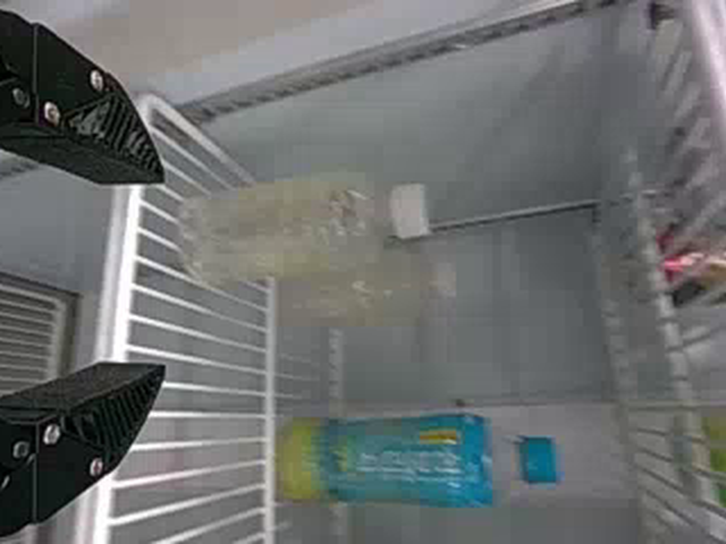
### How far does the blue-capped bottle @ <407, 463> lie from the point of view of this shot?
Approximately 34.7 centimeters.

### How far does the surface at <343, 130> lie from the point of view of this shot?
Approximately 35.9 centimeters.

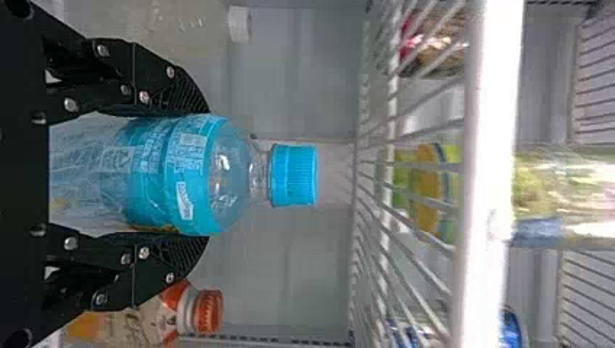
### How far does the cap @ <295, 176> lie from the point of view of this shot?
Approximately 15.5 centimeters.

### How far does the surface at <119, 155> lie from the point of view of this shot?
Approximately 14.1 centimeters.

